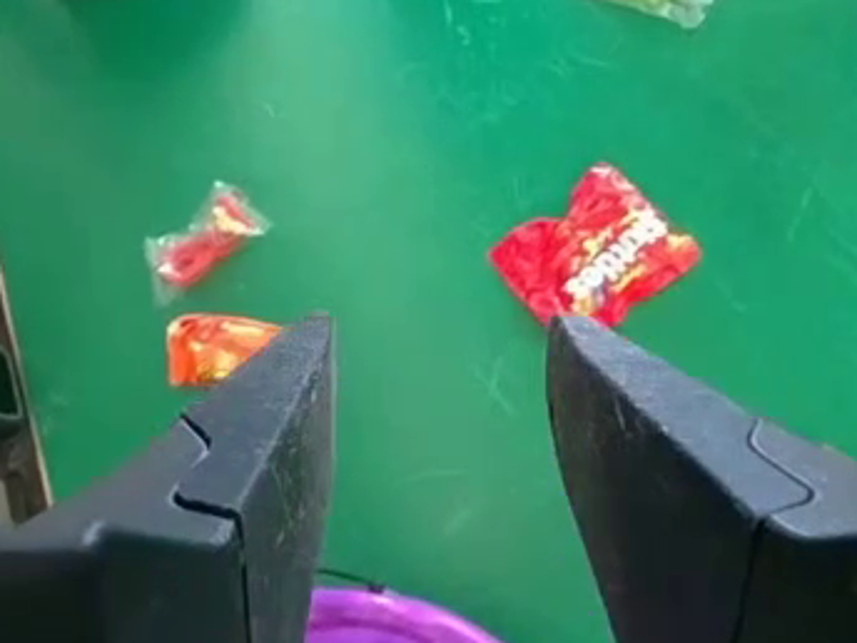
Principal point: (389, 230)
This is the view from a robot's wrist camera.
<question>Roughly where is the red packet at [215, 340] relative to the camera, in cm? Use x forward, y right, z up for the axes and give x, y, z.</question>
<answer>(41.2, -8.4, -6.0)</answer>
